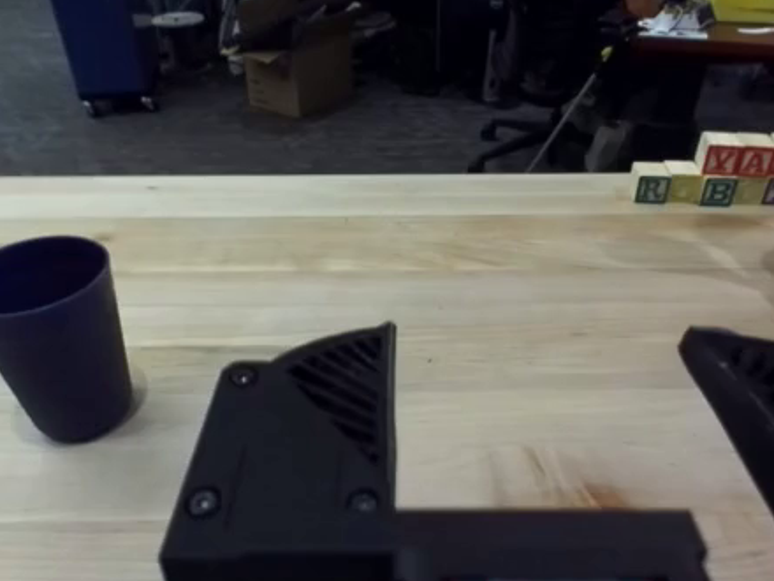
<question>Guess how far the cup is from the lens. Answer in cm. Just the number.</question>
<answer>31.6</answer>
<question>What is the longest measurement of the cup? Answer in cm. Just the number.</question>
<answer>11.9</answer>
